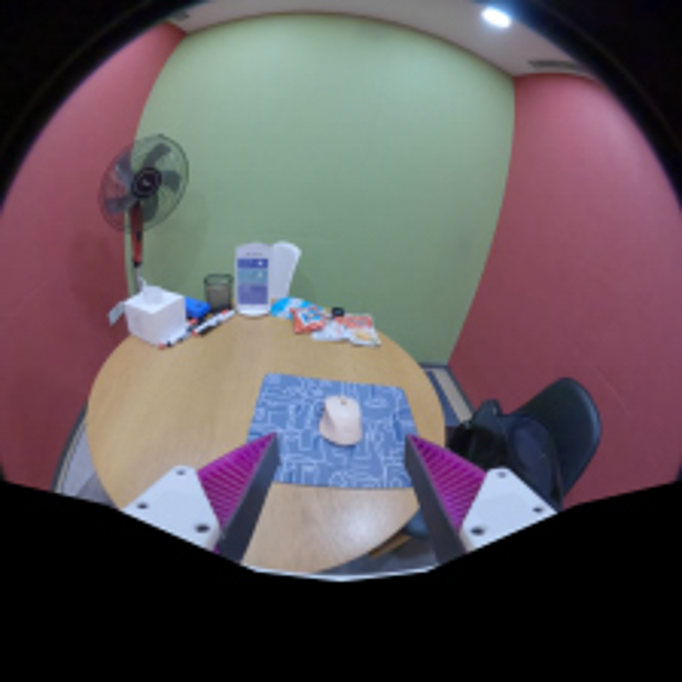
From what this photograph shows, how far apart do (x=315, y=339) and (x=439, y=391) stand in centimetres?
143.7

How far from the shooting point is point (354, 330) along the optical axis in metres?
0.77

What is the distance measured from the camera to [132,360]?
1.554ft

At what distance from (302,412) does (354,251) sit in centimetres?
121.5

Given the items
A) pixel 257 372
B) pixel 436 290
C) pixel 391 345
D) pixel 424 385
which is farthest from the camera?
pixel 436 290

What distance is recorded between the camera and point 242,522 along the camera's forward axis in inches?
3.22

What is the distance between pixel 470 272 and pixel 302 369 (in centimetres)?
151.2

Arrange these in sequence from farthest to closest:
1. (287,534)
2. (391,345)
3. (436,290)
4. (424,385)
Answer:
(436,290)
(391,345)
(424,385)
(287,534)

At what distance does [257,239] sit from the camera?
137.4cm

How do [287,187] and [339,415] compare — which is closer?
[339,415]

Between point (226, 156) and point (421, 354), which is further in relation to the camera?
point (421, 354)

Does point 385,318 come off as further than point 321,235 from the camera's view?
Yes

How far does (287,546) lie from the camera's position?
25.5 centimetres

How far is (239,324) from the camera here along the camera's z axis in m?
0.70

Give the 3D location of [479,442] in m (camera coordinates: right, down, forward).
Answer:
(0.344, 0.256, 0.564)

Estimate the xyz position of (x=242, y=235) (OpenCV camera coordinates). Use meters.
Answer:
(-0.561, -0.587, 1.350)

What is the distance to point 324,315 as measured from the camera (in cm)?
80.0

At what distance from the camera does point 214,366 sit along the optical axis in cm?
53.0

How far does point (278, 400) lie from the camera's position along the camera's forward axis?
1.586ft

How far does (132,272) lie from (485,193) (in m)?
2.40

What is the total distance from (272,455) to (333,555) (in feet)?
0.78

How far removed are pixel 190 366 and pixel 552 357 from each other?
147.0 cm

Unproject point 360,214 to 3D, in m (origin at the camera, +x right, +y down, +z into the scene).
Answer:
(0.108, -0.701, 1.374)
